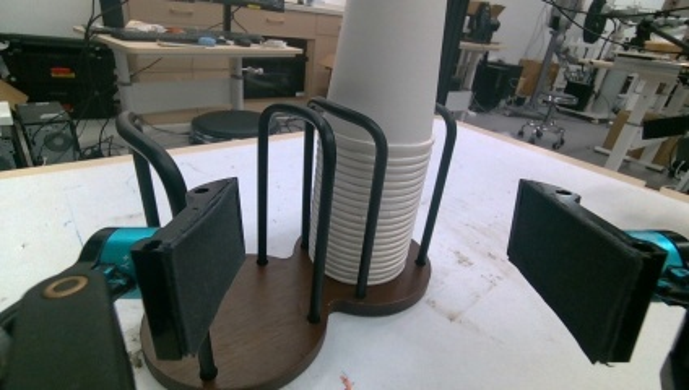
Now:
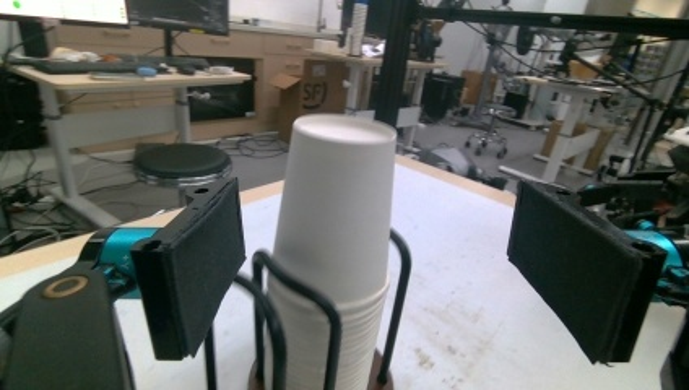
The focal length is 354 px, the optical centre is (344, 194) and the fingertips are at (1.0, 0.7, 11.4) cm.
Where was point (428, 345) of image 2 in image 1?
[467, 250]
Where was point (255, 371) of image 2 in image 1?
[301, 242]
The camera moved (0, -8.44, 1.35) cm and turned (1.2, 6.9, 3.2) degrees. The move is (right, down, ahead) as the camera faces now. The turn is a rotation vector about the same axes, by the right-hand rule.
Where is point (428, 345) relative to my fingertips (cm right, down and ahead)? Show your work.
Match in image 1: (467, 250)
Lens distortion: small
With the camera's turn undone = (467, 250) rotated by (-1.2, -6.9, -3.2) degrees = (424, 250)
Disparity in y = 250 − 345 = -95 px
Pixels from centre = 250 − 194 = 56 px
Depth = (focal length × move down − pixels from centre × move ahead) / disparity = (354 × (-8.44) − 56 × 1.35) / (-95) = (-2987.76 − 75.6) / (-95) = -3063.36 / (-95) = 32.2 cm
Right of the camera = (x − centre x) × depth / focal length = (428 − 344) × 32.2 / 354 = 7.6 cm
Down from the camera = (y − centre y) × depth / focal length = (345 − 194) × 32.2 / 354 = 13.7 cm
From the fingertips = (right, down, depth) − fingertips = (7.6, 13.7, 32.2) − (1.0, 0.7, 11.4) = (6.6, 13.0, 20.8) cm
Is that point where the fingertips would close? no
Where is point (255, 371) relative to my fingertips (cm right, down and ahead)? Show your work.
Match in image 1: (301, 242)
Lens distortion: small
With the camera's turn undone = (301, 242) rotated by (-1.2, -6.9, -3.2) degrees = (260, 254)
Disparity in y = 254 − 371 = -117 px
Pixels from centre = 254 − 194 = 60 px
Depth = (focal length × move down − pixels from centre × move ahead) / disparity = (354 × (-8.44) − 60 × 1.35) / (-117) = (-2987.76 − 81) / (-117) = -3068.76 / (-117) = 26.2 cm
Right of the camera = (x − centre x) × depth / focal length = (255 − 344) × 26.2 / 354 = -6.6 cm
Down from the camera = (y − centre y) × depth / focal length = (371 − 194) × 26.2 / 354 = 13.1 cm
From the fingertips = (right, down, depth) − fingertips = (-6.6, 13.1, 26.2) − (1.0, 0.7, 11.4) = (-7.6, 12.4, 14.8) cm
Is that point where the fingertips would close? no
